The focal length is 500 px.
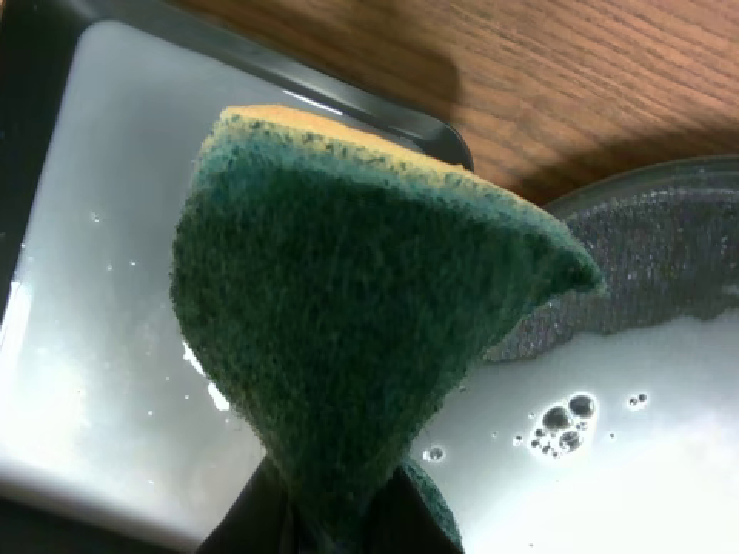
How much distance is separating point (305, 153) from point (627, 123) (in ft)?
0.746

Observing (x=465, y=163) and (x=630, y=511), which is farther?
(x=630, y=511)

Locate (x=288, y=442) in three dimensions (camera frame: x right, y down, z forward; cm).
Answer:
(-1.2, 2.4, 7.2)

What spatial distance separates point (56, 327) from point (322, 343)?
22.2 centimetres

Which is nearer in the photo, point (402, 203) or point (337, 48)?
point (402, 203)

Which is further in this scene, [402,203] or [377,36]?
[377,36]

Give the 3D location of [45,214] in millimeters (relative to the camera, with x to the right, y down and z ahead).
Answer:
(-152, -29, 222)

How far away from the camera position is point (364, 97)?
8.05 inches

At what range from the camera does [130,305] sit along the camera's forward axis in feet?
0.777

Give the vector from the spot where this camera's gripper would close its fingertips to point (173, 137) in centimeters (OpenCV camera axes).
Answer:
(-8.1, -9.8, 12.7)

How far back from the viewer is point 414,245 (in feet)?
0.233

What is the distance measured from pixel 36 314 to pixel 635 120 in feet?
0.998

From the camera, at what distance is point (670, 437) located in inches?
11.27

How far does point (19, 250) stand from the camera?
0.222 m

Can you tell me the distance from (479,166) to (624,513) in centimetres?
21.6

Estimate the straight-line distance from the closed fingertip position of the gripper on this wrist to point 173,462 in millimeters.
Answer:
202

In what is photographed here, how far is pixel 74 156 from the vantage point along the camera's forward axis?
0.218 metres

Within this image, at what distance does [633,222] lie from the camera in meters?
0.252

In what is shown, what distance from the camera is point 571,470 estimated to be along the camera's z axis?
28.5cm

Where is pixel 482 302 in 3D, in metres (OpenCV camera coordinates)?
(0.017, 0.004, 0.076)

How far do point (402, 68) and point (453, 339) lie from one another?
0.608 feet

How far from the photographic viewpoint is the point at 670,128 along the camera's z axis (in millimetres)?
249

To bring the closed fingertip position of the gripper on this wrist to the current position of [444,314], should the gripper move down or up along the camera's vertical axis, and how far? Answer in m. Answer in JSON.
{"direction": "up", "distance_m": 0.028}

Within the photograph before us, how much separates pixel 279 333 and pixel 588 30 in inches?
9.12

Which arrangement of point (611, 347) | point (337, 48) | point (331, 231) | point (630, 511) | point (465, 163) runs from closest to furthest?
point (331, 231), point (465, 163), point (337, 48), point (611, 347), point (630, 511)

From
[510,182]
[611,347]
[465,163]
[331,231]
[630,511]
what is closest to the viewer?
[331,231]

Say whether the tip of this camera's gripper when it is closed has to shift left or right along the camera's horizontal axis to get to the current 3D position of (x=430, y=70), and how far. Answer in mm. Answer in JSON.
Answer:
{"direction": "right", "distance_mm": 36}
